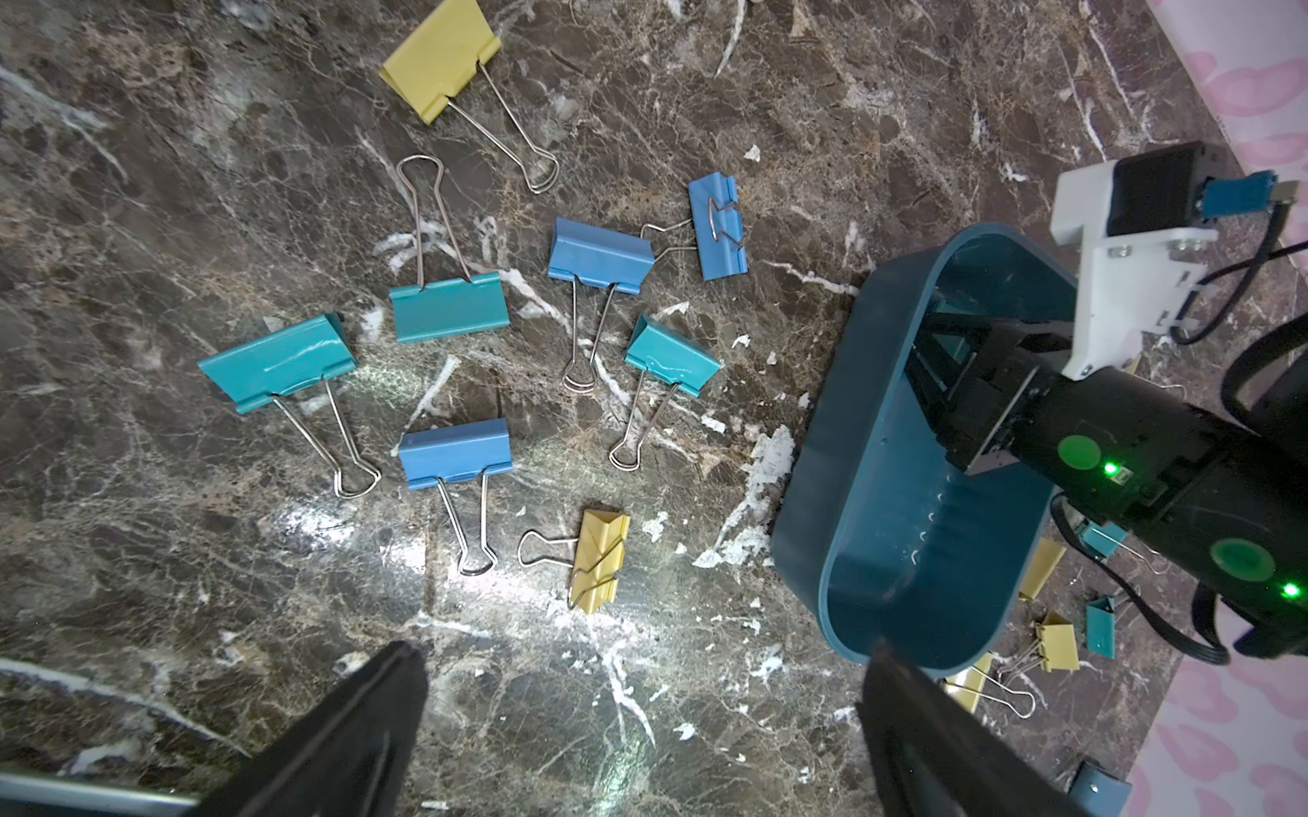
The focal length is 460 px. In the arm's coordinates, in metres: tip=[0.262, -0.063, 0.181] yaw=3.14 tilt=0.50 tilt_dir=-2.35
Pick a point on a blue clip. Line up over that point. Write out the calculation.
Blue clip: pixel (715, 199)
Going straight down, the gripper lands at: (529, 470)
Error right in the picture ≈ 0.099 m
Error up in the picture ≈ 0.135 m
Picture right, in the arm's axes = (cos(yaw), sin(yaw)) = (cos(3.14), sin(3.14)) = (-1.000, 0.002)
Picture up, in the arm's axes = (-sin(yaw), cos(yaw)) = (-0.002, -1.000)
Move = error right · picture right + error up · picture up = 0.099 · (-1.000, 0.002) + 0.135 · (-0.002, -1.000) = (-0.099, -0.135) m
New position = tip + move = (0.262, -0.063) + (-0.099, -0.135) = (0.163, -0.198) m
Length of the move = √((-0.099)² + (-0.135)²) = 0.167 m
Lined up before the move (within 0.02 m)? 0.167 ≥ 0.02, so no
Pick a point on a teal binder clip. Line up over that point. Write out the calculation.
Teal binder clip: pixel (302, 355)
Going straight down, the gripper lands at: (529, 470)
Error right in the picture ≈ -0.097 m
Error up in the picture ≈ 0.060 m
Picture right, in the arm's axes = (cos(yaw), sin(yaw)) = (cos(3.14), sin(3.14)) = (-1.000, 0.002)
Picture up, in the arm's axes = (-sin(yaw), cos(yaw)) = (-0.002, -1.000)
Move = error right · picture right + error up · picture up = -0.097 · (-1.000, 0.002) + 0.060 · (-0.002, -1.000) = (0.097, -0.060) m
New position = tip + move = (0.262, -0.063) + (0.097, -0.060) = (0.359, -0.123) m
Length of the move = √(0.097² + (-0.060)²) = 0.114 m
Lined up before the move (within 0.02 m)? 0.114 ≥ 0.02, so no
